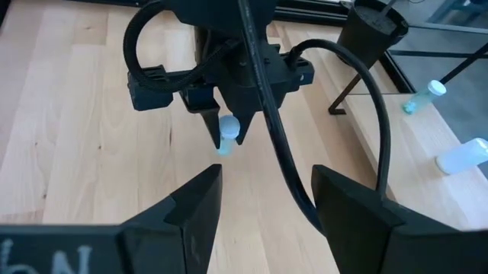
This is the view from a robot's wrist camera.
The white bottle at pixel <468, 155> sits 392 millimetres from the gripper's fingertips.
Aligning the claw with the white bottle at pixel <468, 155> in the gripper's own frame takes 309 millimetres to the right and 94 millimetres down.
